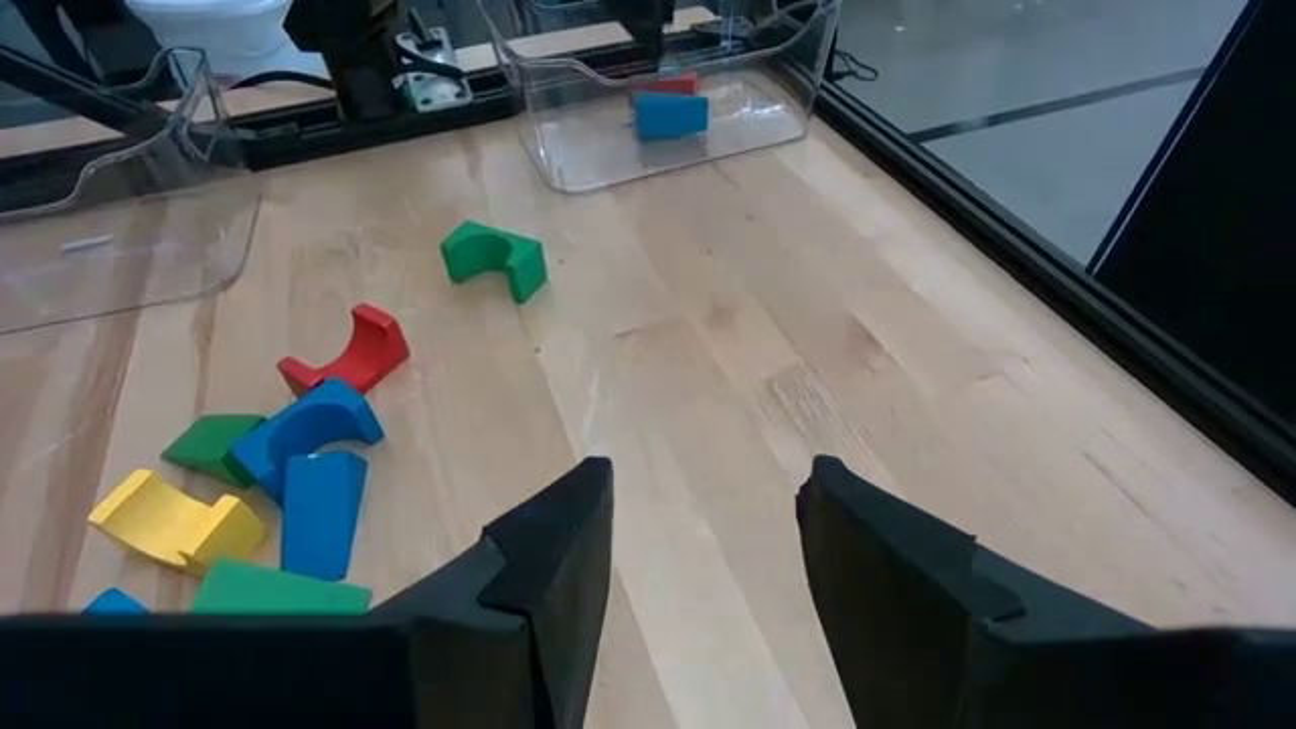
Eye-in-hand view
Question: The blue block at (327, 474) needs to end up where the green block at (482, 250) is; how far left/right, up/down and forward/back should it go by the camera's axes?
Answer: right 4.3 cm, up 12.7 cm, forward 11.9 cm

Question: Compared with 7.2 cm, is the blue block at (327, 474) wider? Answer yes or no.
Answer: no

